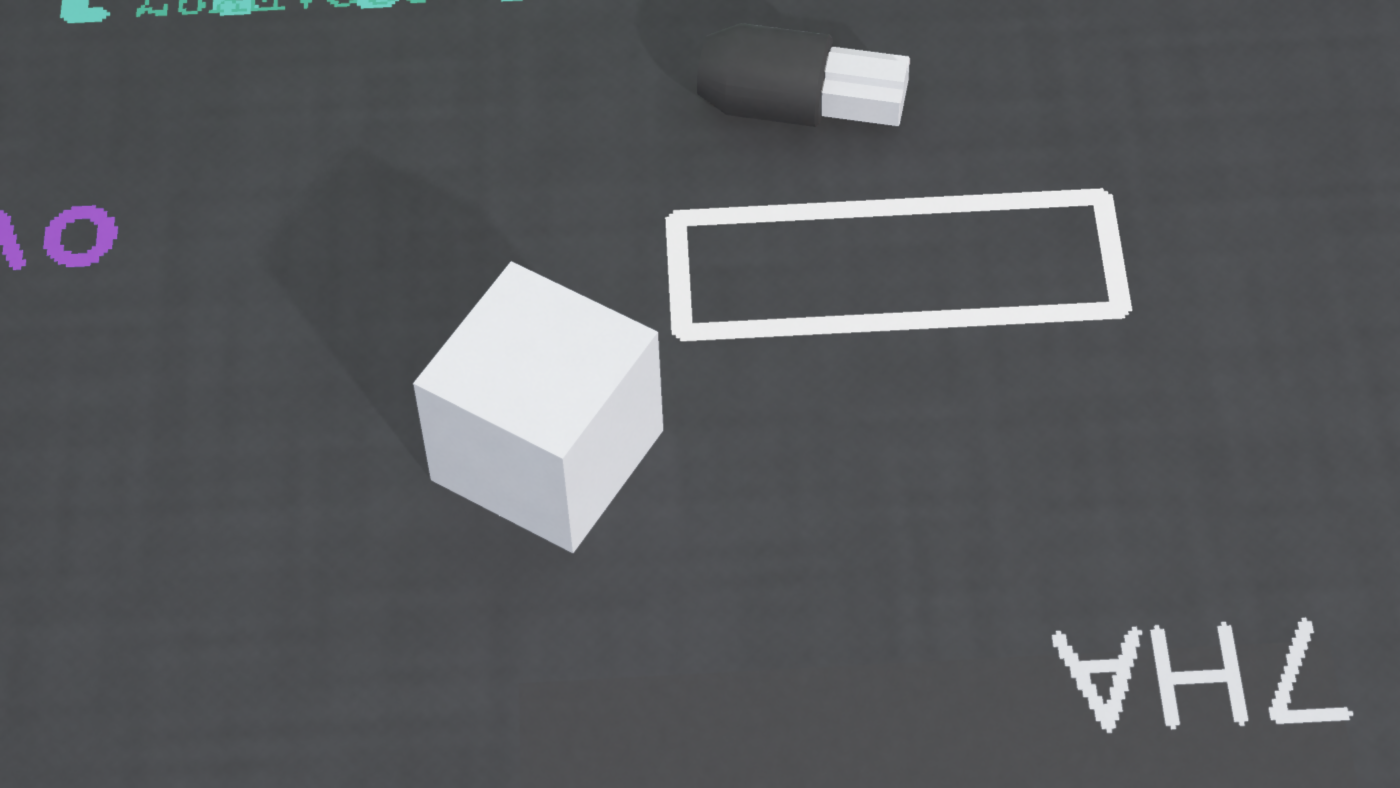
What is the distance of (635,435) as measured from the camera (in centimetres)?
48.0

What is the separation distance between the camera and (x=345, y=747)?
45.7cm

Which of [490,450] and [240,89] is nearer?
[490,450]

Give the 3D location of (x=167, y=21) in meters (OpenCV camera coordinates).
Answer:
(-0.104, -0.073, 0.549)

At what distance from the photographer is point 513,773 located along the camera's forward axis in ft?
1.489

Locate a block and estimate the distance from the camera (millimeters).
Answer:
(541, 405), 459 millimeters

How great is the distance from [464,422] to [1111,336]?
0.120 meters

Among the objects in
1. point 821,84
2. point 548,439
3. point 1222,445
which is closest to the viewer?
point 548,439

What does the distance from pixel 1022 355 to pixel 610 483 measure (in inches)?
3.10

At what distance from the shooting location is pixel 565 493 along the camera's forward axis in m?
0.462

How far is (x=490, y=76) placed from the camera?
539 millimetres

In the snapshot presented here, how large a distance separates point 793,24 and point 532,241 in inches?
2.84

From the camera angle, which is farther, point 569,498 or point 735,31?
point 735,31

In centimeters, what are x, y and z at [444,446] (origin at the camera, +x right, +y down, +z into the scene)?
(-4.3, 0.9, 47.4)

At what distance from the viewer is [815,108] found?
52.1 centimetres

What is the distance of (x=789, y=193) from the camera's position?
20.53 inches

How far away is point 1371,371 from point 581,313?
14.2 cm

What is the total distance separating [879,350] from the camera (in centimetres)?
50.1
